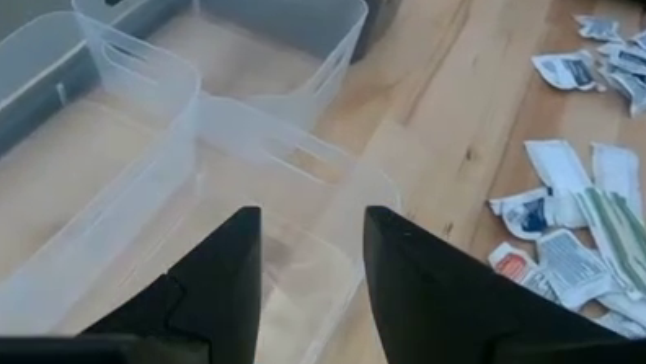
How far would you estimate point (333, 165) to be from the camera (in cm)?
40.7

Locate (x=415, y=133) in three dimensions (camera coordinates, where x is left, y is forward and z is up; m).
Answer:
(-0.073, 0.438, 0.041)

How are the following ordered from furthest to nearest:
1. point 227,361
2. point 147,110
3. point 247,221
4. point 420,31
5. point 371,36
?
point 420,31, point 371,36, point 147,110, point 247,221, point 227,361

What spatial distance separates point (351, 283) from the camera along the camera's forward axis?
351mm

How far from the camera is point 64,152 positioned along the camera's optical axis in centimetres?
37.9

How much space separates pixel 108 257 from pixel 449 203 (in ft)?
0.79

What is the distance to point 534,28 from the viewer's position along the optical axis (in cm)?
54.8

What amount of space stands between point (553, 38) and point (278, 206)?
0.35 metres

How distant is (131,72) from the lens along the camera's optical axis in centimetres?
38.4

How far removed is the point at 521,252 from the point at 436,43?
0.750ft

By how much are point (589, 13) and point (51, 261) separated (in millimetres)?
567

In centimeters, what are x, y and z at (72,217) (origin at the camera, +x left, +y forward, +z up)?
(17.2, 34.9, -2.5)

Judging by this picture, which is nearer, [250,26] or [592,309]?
[592,309]

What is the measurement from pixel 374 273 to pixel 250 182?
294 millimetres

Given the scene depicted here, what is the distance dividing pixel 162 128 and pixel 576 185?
1.047ft

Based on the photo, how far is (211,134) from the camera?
380 millimetres

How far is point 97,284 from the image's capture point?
325 millimetres

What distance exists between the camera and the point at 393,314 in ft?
0.30

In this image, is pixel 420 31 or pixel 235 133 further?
pixel 420 31

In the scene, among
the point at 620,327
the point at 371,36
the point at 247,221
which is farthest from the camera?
the point at 371,36

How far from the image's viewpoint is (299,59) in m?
0.47

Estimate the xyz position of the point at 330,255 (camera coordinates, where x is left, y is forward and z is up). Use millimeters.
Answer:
(-4, 361, -48)

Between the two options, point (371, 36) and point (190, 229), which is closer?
point (190, 229)
